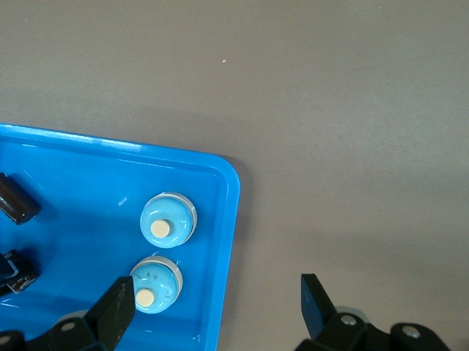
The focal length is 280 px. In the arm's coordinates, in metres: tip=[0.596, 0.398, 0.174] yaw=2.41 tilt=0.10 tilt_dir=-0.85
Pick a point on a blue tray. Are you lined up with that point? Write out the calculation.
Blue tray: pixel (91, 184)
Going straight down, the gripper lands at: (237, 217)
Offset right in the picture ≈ -0.179 m
Offset up in the picture ≈ 0.034 m
Picture right, in the arm's axes = (cos(yaw), sin(yaw)) = (cos(2.41), sin(2.41)) = (-0.744, 0.668)
Picture up, in the arm's axes = (-sin(yaw), cos(yaw)) = (-0.668, -0.744)
Move = offset right × picture right + offset up × picture up = -0.179 × (-0.744, 0.668) + 0.034 × (-0.668, -0.744) = (0.110, -0.145) m
New position = tip + move = (0.596, 0.398) + (0.110, -0.145) = (0.706, 0.253) m
Length of the move = √(0.110² + (-0.145)²) = 0.182 m
Lined up (within 0.02 m)? 0.182 ≥ 0.02, so no
